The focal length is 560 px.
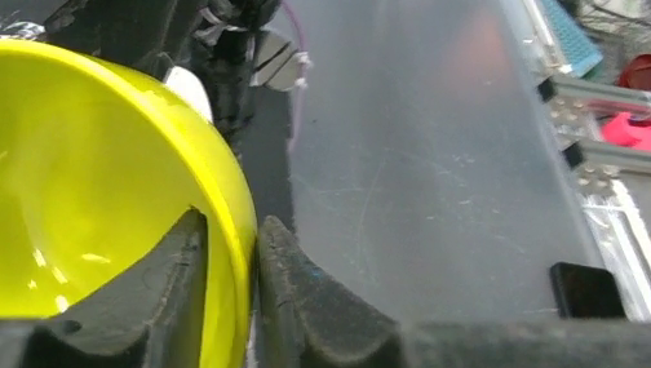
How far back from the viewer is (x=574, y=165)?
76.8 cm

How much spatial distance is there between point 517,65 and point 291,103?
0.382 meters

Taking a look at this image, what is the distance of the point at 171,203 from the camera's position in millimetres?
164

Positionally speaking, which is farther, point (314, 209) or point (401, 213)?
point (401, 213)

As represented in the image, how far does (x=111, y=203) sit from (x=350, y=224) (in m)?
0.430

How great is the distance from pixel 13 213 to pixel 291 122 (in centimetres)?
46.9

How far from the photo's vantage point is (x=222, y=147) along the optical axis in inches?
5.40

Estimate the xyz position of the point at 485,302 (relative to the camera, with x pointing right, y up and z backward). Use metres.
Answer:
(0.160, -0.121, -0.609)

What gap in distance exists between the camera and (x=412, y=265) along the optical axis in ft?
1.953

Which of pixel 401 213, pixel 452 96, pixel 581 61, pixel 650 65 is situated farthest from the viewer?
pixel 650 65

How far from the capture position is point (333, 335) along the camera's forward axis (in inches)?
2.89

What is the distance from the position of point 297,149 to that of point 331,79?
12.2 cm

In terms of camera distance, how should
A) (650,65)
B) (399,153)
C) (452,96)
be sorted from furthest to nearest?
(650,65)
(452,96)
(399,153)

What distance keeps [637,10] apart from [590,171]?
1850 millimetres

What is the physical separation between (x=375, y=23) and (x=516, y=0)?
0.963 feet

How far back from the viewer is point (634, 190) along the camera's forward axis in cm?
80.8

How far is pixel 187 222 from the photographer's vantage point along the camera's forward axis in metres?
0.129

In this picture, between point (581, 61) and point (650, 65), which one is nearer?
point (581, 61)

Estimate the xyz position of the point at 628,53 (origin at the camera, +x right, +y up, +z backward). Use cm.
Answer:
(104.7, 46.0, -210.2)

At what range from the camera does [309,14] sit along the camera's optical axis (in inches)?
28.56

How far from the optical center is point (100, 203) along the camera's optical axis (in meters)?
0.169

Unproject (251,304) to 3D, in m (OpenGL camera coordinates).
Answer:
(-0.017, -0.027, -0.124)

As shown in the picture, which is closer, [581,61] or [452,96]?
[452,96]
